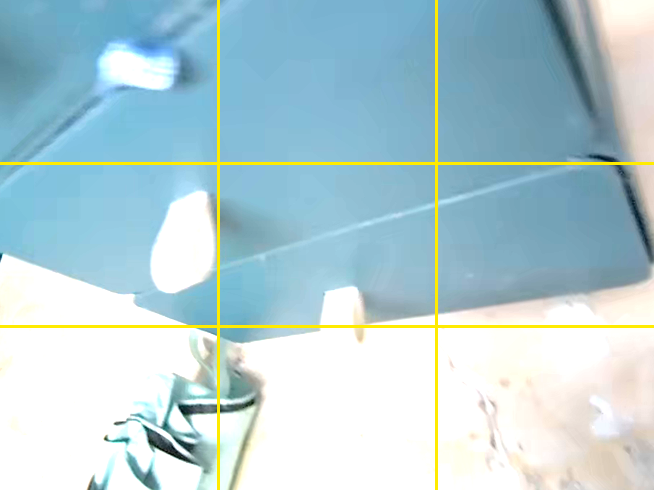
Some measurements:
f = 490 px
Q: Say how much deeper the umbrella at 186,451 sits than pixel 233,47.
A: 121 mm
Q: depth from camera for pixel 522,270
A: 156 mm
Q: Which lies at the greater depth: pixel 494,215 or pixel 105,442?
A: Pixel 105,442
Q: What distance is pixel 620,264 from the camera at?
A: 151 mm
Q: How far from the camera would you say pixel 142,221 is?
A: 136 mm
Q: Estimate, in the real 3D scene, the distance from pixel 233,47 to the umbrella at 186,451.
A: 174 mm
